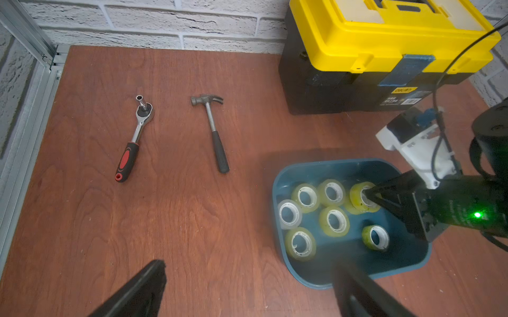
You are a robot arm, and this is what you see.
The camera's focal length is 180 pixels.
* **the ratchet wrench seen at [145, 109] sideways correction (cm; count right as positive):** -20
* **end effector tip to the hammer distance (cm):** 34
* **gripper approach offset of the ratchet wrench (cm):** 29
